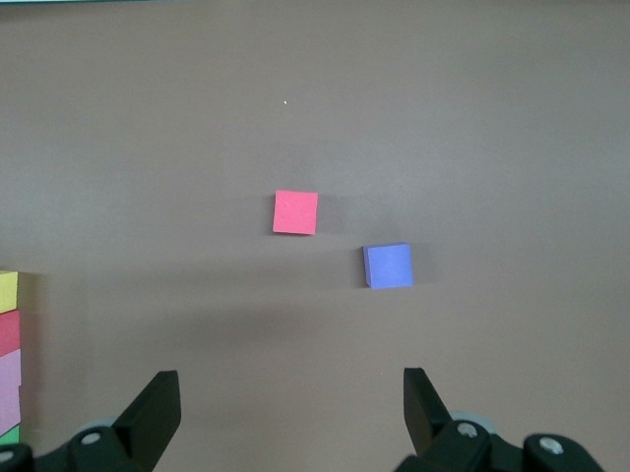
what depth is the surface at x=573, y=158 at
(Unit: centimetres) 59.3cm
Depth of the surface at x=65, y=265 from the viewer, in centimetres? 59.7cm
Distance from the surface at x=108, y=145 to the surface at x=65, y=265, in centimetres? 20.3cm
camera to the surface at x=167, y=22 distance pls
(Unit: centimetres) 58.3cm
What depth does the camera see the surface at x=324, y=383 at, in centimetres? 60.6cm
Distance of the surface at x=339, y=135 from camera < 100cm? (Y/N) Y
